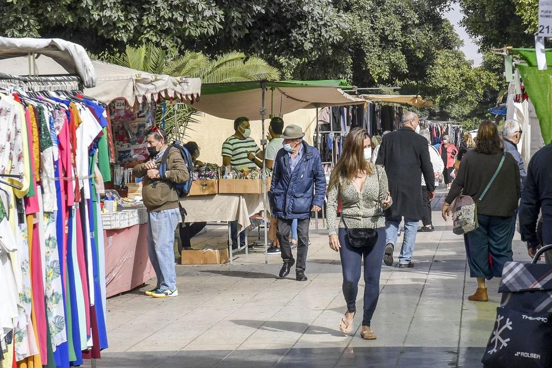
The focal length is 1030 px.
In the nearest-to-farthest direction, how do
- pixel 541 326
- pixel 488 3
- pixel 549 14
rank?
pixel 541 326
pixel 549 14
pixel 488 3

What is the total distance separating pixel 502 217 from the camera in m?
10.4

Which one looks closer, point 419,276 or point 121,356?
point 121,356

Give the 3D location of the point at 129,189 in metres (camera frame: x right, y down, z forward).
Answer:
(-1.86, 0.06, 13.26)

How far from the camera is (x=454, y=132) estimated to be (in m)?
45.1

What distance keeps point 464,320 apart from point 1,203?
15.5 ft

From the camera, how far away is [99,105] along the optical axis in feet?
25.4

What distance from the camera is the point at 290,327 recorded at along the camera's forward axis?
30.8 ft

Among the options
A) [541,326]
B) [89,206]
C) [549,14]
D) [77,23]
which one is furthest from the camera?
[77,23]

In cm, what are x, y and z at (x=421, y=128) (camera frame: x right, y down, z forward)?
(545, -207, 3803)

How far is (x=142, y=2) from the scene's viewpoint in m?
18.3

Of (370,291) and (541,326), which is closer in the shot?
(541,326)

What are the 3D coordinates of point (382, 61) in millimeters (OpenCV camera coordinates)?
(4511, -5202, 43171)

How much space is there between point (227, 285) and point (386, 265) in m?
2.32

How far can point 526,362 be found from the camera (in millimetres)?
5773

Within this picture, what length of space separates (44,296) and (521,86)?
33.4ft

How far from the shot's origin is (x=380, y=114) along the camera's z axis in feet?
118

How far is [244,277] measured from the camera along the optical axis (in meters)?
13.0

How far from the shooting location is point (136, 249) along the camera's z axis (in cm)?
1190

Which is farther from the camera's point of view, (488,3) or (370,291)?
(488,3)

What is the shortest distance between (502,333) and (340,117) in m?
23.1

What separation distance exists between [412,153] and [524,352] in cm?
703

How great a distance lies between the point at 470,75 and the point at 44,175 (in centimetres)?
4843
